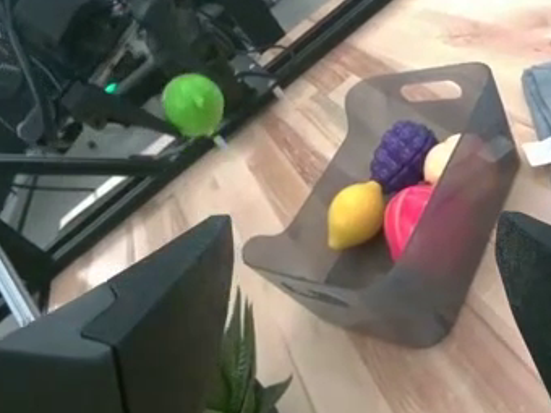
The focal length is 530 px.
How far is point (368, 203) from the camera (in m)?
0.409
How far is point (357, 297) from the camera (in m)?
0.297
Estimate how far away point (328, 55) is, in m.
0.753
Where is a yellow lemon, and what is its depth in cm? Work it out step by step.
Pixel: (355, 209)
Endpoints: (356, 183), (356, 243)
Size in the image = 243 - 183 = 60 px
Actual size ≈ 4.7 cm
Distance = focal length * actual size / size in the image = 530 * 4.7 / 60 = 41.5 cm
